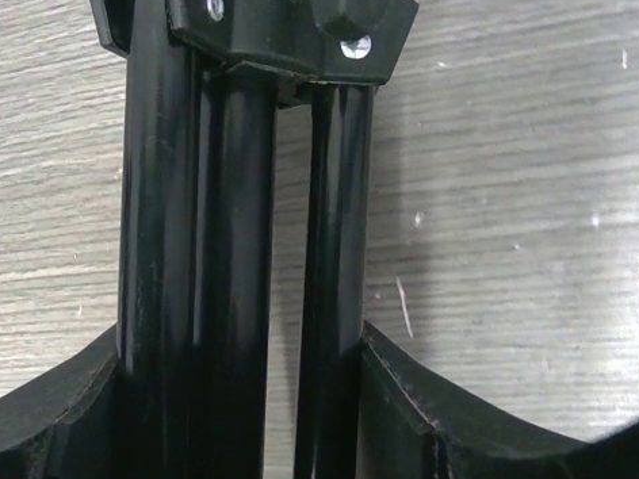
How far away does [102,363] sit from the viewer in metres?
0.103

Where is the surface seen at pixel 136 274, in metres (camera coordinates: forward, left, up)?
(0.095, 0.031, -0.006)

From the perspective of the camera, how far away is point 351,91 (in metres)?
0.114

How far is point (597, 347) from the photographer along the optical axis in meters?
0.157

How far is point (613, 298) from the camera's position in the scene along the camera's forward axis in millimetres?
156

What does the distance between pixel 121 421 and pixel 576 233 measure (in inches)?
4.73

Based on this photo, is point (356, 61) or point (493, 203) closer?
point (356, 61)

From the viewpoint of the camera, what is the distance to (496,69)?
0.516 feet

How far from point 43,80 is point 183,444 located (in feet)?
0.454

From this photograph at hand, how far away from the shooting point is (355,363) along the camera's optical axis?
0.116 metres

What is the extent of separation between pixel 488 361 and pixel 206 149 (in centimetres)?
10.0

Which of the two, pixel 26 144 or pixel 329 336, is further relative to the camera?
pixel 26 144

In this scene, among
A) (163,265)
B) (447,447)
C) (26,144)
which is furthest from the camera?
(26,144)

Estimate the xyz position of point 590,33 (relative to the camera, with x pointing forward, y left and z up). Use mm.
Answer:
(152, -66, 51)

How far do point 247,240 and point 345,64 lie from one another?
0.122 feet

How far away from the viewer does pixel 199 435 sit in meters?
0.103

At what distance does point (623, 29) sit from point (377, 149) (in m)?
0.065

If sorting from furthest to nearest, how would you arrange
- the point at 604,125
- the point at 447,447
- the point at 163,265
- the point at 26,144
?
1. the point at 26,144
2. the point at 604,125
3. the point at 163,265
4. the point at 447,447

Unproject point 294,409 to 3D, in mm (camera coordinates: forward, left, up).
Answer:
(174, 8, -51)

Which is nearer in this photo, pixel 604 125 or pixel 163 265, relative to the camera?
pixel 163 265

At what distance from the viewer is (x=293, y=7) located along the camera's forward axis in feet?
0.341

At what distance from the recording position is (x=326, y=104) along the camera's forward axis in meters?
0.115

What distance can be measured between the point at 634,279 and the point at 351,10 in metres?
0.102
